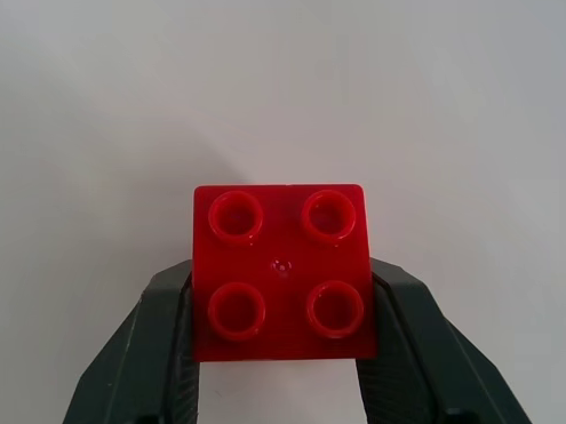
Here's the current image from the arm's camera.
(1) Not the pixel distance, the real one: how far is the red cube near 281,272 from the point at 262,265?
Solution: Approx. 0.4 centimeters
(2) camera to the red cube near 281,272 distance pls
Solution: Approx. 8.0 centimeters
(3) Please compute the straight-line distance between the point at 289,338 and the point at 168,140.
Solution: Approx. 7.5 centimeters
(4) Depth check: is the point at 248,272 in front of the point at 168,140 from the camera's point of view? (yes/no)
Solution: Yes
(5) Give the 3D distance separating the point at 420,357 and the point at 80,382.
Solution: Approx. 4.8 centimeters
